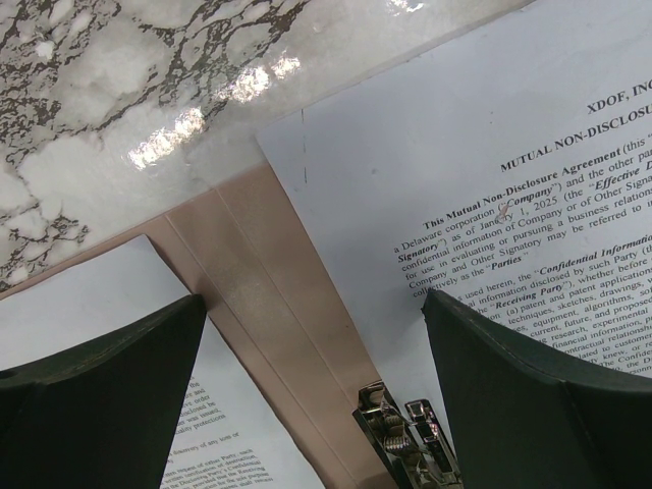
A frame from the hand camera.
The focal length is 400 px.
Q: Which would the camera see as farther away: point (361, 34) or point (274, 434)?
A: Point (274, 434).
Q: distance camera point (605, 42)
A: Roughly 0.112 meters.
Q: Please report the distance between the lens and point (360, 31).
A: Around 0.113 meters.
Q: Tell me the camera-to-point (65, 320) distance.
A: Point (65, 320) sits about 0.159 meters away.
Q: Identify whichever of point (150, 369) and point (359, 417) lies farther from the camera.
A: Point (359, 417) is deeper.
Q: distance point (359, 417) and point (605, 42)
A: It's about 0.163 meters.
